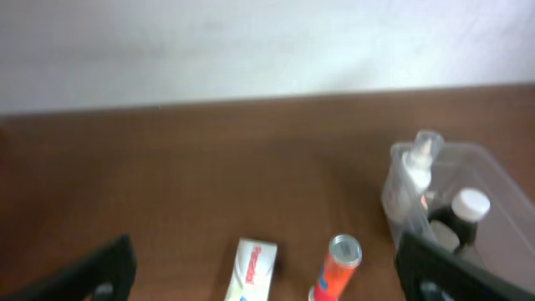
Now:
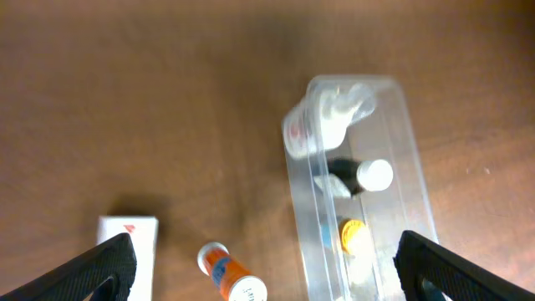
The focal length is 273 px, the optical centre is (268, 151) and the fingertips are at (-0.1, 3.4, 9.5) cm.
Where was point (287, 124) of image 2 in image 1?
[384, 194]
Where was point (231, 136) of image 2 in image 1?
[337, 203]
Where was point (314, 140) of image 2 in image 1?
[405, 188]
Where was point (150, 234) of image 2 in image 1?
[271, 256]
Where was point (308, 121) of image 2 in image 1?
[397, 176]
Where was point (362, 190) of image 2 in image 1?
[470, 229]
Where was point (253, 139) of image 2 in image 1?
[356, 207]
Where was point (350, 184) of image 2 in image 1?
[455, 226]
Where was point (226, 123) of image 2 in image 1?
[332, 194]
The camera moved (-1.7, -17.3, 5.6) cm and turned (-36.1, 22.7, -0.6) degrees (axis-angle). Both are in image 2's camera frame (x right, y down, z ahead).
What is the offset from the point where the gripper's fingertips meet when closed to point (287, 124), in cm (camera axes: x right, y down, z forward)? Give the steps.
In image 1: (384, 194)
Lens distortion: small
Without the rotation = (384, 194) rotated by (36.1, -22.7, 0.6) degrees = (272, 13)
Disparity in y = 13 - 124 = -111 px
Pixels from centre = 13 - 151 = -138 px
Depth = (focal length × move down - pixels from centre × move ahead) / disparity = (273 × (-17.3) - (-138) × 5.6) / (-111) = (-4722.9 - (-772.8)) / (-111) = -3950.1 / (-111) = 35.6 cm
Right of the camera = (x - centre x) × depth / focal length = (287 - 268) × 35.6 / 273 = 2.5 cm
Down from the camera = (y - centre y) × depth / focal length = (124 - 151) × 35.6 / 273 = -3.5 cm
Offset = (right, down, depth) - fingertips = (2.5, -3.5, 35.6) - (-0.1, 3.4, 9.5) = (2.6, -6.9, 26.1) cm
Between the fingers? no
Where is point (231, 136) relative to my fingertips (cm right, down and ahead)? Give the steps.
In image 1: (337, 203)
Lens distortion: small
Without the rotation = (337, 203) rotated by (36.1, -22.7, 0.6) degrees = (225, 20)
Disparity in y = 20 - 136 = -116 px
Pixels from centre = 20 - 151 = -131 px
Depth = (focal length × move down - pixels from centre × move ahead) / disparity = (273 × (-17.3) - (-131) × 5.6) / (-116) = (-4722.9 - (-733.6)) / (-116) = -3989.3 / (-116) = 34.4 cm
Right of the camera = (x - centre x) × depth / focal length = (231 - 268) × 34.4 / 273 = -4.7 cm
Down from the camera = (y - centre y) × depth / focal length = (136 - 151) × 34.4 / 273 = -1.9 cm
Offset = (right, down, depth) - fingertips = (-4.7, -1.9, 34.4) - (-0.1, 3.4, 9.5) = (-4.6, -5.3, 24.9) cm
Between the fingers? no
